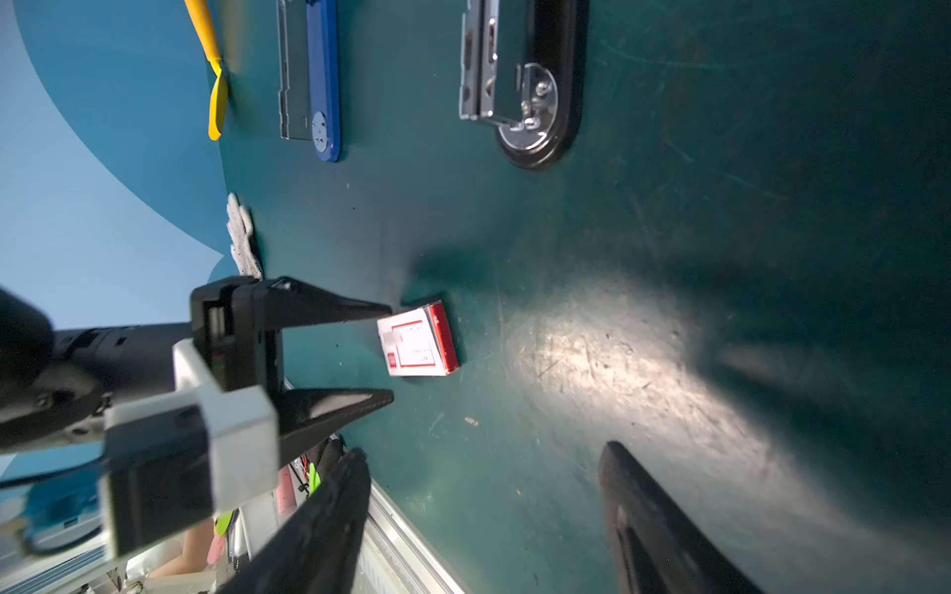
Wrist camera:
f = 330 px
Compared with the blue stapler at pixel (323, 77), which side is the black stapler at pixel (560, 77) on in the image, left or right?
right
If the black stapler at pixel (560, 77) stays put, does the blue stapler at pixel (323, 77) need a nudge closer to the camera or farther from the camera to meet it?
closer
